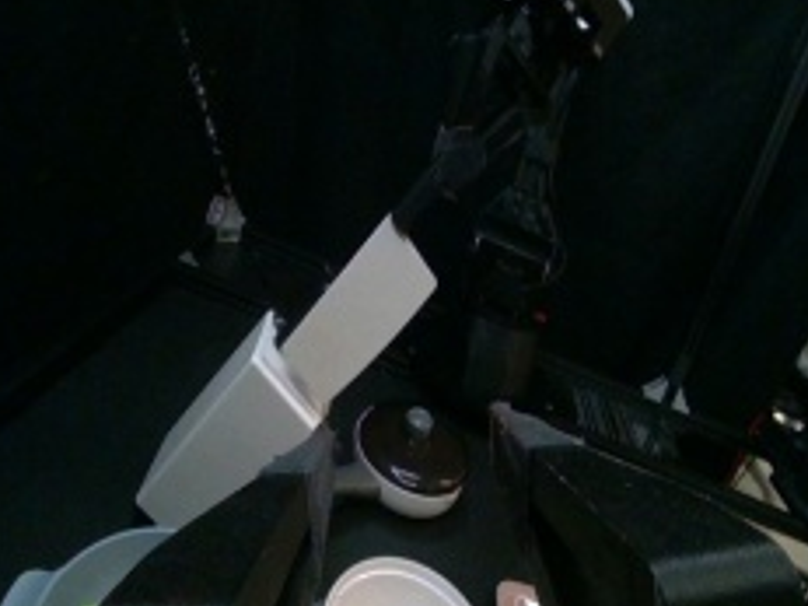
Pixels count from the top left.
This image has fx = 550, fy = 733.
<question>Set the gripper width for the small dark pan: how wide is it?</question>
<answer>11.5 cm</answer>
